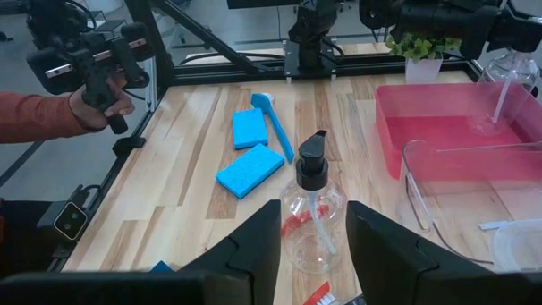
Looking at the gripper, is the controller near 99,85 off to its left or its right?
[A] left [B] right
[A]
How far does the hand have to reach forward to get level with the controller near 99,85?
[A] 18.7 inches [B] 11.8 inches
[B]
